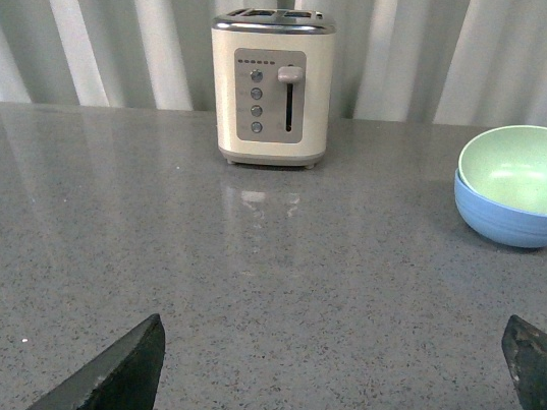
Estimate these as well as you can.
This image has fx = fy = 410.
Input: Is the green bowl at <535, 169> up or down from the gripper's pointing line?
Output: down
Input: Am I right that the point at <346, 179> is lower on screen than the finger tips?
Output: Nope
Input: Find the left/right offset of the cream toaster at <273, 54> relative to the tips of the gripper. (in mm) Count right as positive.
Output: -29
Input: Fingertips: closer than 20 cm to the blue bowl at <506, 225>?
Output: Nope
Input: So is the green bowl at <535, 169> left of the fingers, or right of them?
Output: right
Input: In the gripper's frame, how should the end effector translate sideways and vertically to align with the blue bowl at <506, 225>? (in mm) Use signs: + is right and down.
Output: 191, 103
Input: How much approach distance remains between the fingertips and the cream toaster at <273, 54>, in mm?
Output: 433
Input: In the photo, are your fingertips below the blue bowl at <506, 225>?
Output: Yep
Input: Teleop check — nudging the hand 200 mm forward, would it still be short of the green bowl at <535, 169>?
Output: Yep
